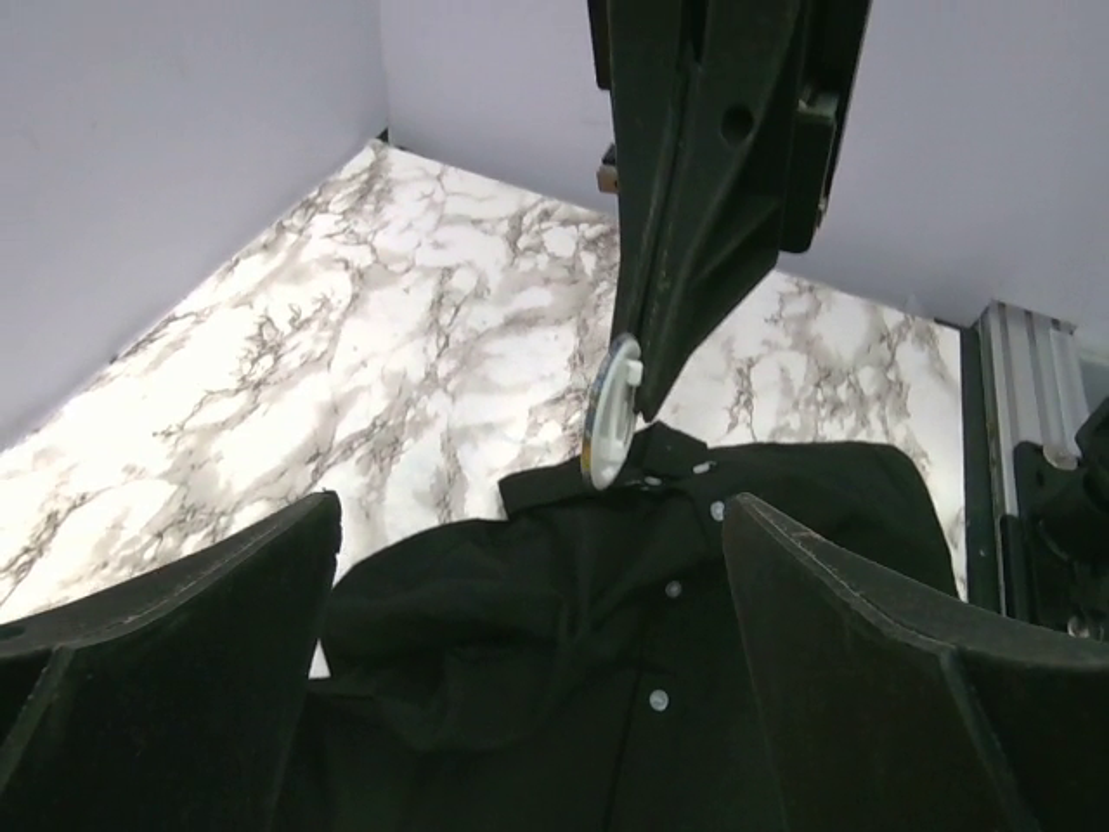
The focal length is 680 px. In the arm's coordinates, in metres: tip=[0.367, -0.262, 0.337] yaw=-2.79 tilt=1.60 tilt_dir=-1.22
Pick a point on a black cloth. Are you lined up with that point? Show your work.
Black cloth: pixel (541, 668)
Going straight down, the gripper lands at: (493, 823)
Offset right in the image ≈ 0.019 m
Offset up in the image ≈ 0.054 m
Image right, in the arm's axes = (cos(yaw), sin(yaw)) = (cos(-2.79), sin(-2.79)) = (-0.939, -0.344)
Image up, in the arm's axes = (-sin(yaw), cos(yaw)) = (0.344, -0.939)
Move = offset right · image right + offset up · image up = 0.019 · (-0.939, -0.344) + 0.054 · (0.344, -0.939) = (0.001, -0.057) m
New position = tip + move = (0.367, -0.262) + (0.001, -0.057) = (0.368, -0.319) m
Length of the move = √(0.001² + (-0.057)²) = 0.057 m
Lined up (within 0.02 m)? 0.057 ≥ 0.02, so no
